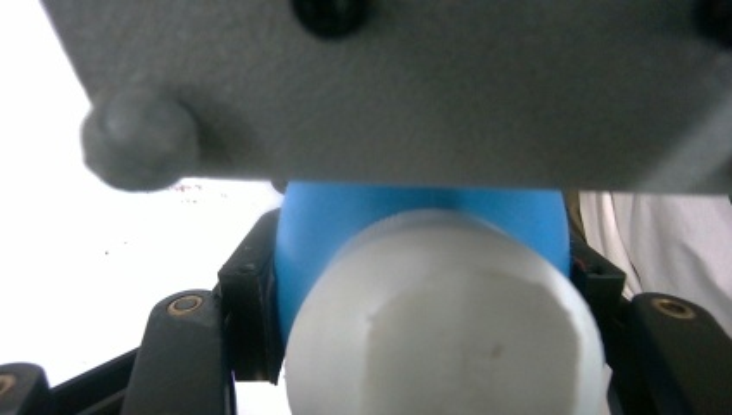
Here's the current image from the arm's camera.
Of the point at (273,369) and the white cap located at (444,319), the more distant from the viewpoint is the point at (273,369).
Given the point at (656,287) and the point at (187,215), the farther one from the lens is the point at (656,287).
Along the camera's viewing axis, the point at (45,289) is 291 millimetres out.
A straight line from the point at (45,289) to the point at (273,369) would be 318 millimetres long.
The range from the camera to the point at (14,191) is 282 millimetres.
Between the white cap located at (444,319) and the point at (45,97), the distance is 347 millimetres.
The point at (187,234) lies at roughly 291 millimetres from the camera.
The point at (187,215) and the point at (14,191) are 129 millimetres apart.
